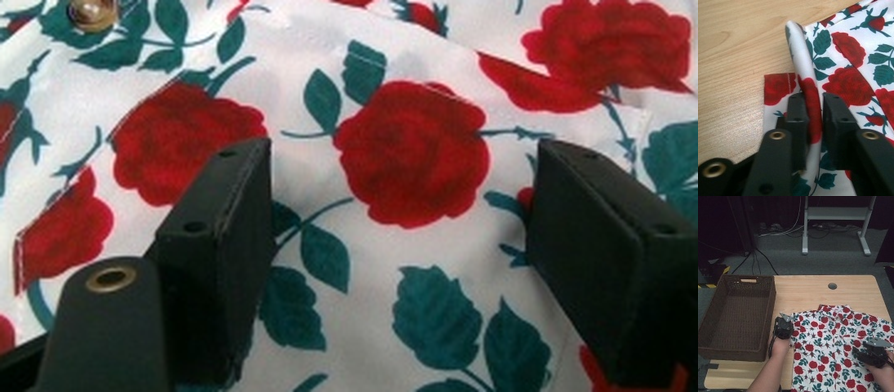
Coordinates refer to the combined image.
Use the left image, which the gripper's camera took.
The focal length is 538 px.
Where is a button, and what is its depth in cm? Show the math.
Position in the image: (92, 6)
Opposite edges: (67, 11), (116, 11)
Span in pixels = 116 - 67 = 49 px
True span ≈ 1.3 cm
Depth = focal length * true span / span in pixels = 538 * 1.3 / 49 = 14.3 cm
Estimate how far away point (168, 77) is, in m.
0.128
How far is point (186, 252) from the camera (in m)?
0.066
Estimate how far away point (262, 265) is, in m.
0.086
